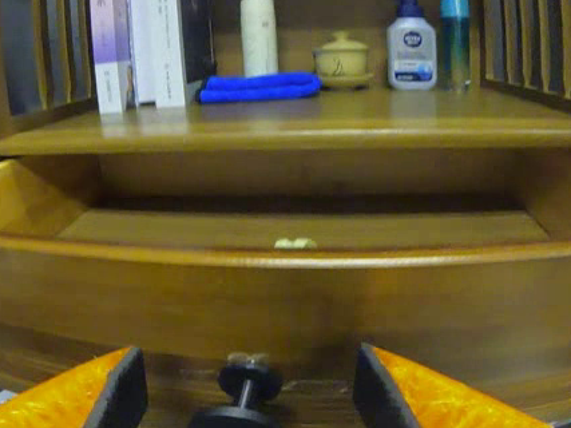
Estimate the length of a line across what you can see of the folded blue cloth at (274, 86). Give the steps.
Physical size ≈ 13.4 cm
Edges: (199, 91), (322, 83)
Size in the image = √((322 - 199)² + (91 - 83)²) = 123 px
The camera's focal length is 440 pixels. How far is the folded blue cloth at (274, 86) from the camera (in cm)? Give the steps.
Depth = focal length · physical size / size in the image = 440 · 13.4 / 123 = 47.9 cm
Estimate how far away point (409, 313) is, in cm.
14.4
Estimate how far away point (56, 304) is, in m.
0.169
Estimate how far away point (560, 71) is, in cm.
33.8
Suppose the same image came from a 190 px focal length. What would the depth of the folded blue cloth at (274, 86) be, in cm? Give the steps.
Depth = focal length · physical size / size in the image = 190 · 13.4 / 123 = 20.7 cm
